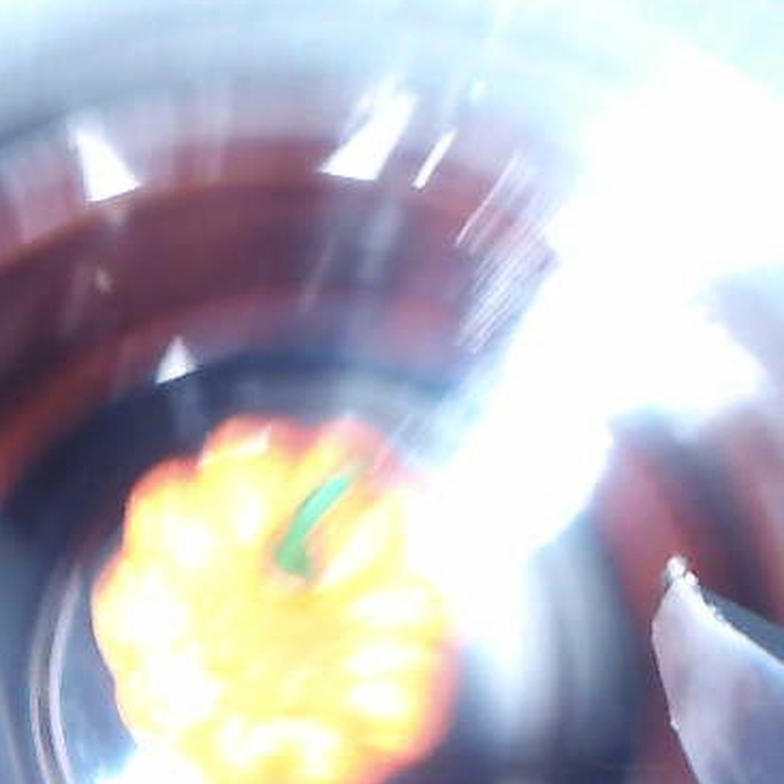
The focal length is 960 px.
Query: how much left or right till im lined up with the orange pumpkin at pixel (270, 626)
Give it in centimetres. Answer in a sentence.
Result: I need to move sideways to line up with the orange pumpkin at pixel (270, 626), and the move is 1.0 cm to the left.
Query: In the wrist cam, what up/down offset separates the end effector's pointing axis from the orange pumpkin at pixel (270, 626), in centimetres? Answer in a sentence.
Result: From the hand camera's perspective, the orange pumpkin at pixel (270, 626) is offset from the gripper centerline by 3.6 cm down.
